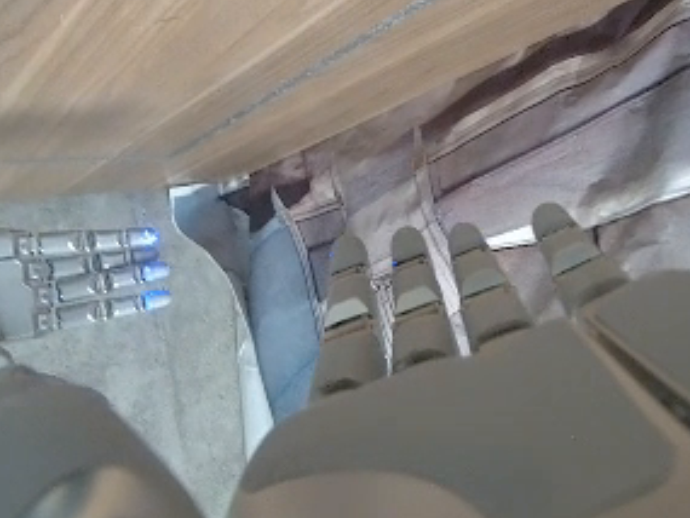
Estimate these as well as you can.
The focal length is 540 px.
* **pixel (30, 209) observed depth (inches):** 38.1
* **pixel (56, 211) observed depth (inches):** 39.3
* **pixel (502, 39) observed depth (inches):** 24.9
* **pixel (330, 1) observed depth (inches):** 17.2
* **pixel (526, 272) observed depth (inches):** 28.1
* **pixel (562, 20) observed depth (inches):** 23.8
